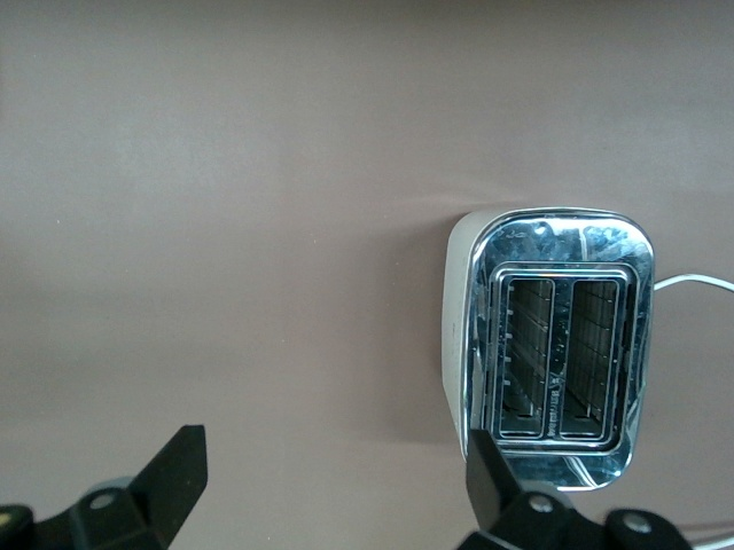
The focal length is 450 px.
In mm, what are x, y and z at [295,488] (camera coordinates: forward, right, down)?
(598, -101, 287)

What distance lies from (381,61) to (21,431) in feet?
2.219

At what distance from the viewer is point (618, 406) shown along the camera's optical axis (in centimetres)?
37.3

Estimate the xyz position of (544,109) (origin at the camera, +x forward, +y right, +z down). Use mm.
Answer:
(508, 201, -193)

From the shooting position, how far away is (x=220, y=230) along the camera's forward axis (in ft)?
1.796

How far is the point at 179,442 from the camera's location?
13.4 cm

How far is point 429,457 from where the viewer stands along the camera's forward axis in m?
0.582

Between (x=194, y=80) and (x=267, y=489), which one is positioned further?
(x=267, y=489)

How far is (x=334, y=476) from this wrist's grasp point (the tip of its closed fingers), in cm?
47.7

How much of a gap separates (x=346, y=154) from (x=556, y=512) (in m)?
0.475

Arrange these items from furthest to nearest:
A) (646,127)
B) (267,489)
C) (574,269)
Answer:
(267,489)
(646,127)
(574,269)

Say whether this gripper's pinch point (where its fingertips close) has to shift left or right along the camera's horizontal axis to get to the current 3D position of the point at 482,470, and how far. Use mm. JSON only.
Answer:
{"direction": "right", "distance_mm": 43}

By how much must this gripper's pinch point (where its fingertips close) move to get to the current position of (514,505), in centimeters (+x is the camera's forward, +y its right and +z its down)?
(-6.0, 4.5, -0.6)

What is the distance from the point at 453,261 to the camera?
0.460 meters

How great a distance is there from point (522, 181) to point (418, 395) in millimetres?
294

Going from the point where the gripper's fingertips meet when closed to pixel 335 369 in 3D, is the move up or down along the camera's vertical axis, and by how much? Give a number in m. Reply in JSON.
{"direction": "down", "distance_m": 0.059}

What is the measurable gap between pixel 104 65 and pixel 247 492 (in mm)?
571

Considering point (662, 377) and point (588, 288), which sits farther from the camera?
point (662, 377)

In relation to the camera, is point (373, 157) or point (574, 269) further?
point (373, 157)

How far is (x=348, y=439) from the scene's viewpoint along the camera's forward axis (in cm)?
58.3

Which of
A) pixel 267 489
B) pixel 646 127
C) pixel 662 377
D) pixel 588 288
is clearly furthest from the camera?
pixel 267 489

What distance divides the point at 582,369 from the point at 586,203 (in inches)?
8.41

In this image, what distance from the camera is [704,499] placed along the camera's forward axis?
571mm

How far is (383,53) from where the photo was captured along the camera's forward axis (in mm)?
507

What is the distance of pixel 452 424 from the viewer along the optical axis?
57.4cm

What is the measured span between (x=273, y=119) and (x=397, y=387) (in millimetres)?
364

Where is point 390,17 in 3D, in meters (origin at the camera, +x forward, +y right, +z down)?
(0.501, 0.023, -0.295)
